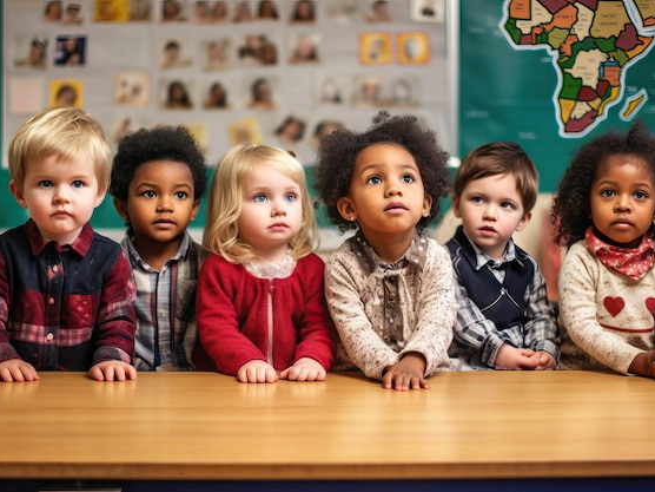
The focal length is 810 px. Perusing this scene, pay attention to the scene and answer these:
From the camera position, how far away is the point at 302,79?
363 cm

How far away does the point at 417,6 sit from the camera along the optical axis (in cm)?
356

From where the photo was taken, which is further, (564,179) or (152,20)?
(152,20)

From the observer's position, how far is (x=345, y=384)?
1.54 metres

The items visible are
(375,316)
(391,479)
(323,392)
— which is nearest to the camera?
(391,479)

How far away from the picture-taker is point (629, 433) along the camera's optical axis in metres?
1.17

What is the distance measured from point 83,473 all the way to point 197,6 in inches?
115

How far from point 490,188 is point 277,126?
1.80 metres

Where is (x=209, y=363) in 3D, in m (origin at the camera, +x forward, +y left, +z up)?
(1.86, 0.27, -0.27)

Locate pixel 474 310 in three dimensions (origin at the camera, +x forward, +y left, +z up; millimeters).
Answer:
(1964, -357, -158)

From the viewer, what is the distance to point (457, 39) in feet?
11.8

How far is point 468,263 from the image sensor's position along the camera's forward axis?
2013 millimetres

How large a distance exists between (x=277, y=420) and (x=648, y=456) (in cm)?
52

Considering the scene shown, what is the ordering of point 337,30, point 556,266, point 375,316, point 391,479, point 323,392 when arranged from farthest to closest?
point 337,30
point 556,266
point 375,316
point 323,392
point 391,479

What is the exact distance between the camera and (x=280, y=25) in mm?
3594

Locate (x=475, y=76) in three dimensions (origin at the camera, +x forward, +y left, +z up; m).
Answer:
(3.61, -0.66, 0.76)

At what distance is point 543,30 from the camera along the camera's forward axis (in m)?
3.61

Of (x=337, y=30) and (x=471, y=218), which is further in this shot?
(x=337, y=30)

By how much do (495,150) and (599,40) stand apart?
1888 millimetres

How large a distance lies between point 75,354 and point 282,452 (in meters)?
0.82

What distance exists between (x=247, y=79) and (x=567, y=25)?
145cm

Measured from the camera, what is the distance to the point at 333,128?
363cm

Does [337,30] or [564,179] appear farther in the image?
[337,30]
